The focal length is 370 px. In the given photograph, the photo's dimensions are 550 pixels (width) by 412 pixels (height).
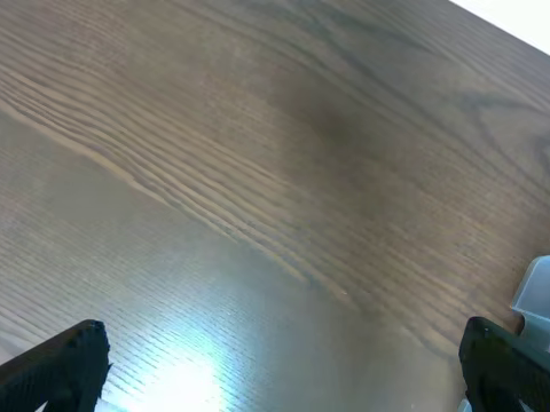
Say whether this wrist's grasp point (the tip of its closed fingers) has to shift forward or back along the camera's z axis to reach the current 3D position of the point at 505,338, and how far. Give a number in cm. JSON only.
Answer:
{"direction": "back", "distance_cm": 1.8}

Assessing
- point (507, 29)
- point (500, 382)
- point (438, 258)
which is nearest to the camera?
point (500, 382)

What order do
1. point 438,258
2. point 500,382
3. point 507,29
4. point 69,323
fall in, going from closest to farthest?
1. point 500,382
2. point 69,323
3. point 438,258
4. point 507,29

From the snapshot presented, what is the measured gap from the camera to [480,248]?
0.391 meters

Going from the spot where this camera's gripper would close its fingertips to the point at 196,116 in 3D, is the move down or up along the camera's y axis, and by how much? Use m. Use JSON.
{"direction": "up", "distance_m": 0.127}

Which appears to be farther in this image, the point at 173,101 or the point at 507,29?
the point at 507,29

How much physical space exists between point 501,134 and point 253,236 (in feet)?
0.965

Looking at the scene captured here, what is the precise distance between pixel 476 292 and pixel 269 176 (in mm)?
246

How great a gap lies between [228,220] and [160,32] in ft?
0.700

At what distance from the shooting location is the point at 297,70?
39.9cm

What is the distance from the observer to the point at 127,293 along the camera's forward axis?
359mm

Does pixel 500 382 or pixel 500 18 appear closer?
pixel 500 382

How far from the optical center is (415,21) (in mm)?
416

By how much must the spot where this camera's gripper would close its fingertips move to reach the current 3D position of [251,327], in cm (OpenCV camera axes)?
(-2.2, 8.6, 26.9)

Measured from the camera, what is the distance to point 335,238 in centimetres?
38.1

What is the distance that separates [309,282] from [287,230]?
5.7 cm

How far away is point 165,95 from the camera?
386mm

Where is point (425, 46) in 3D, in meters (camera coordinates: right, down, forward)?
(0.168, -0.179, 0.413)

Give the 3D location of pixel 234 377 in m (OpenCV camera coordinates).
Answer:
(-0.040, 0.166, 0.358)

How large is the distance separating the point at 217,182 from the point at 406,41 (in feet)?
0.859

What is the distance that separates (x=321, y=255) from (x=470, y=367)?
0.291 metres

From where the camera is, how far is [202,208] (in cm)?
37.4

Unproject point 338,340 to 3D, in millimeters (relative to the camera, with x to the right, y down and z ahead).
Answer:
(63, 134, 369)

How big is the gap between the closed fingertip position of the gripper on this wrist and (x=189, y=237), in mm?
287

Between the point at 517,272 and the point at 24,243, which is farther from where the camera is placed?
the point at 517,272

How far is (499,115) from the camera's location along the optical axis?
0.410 m

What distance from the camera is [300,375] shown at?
36.3 cm
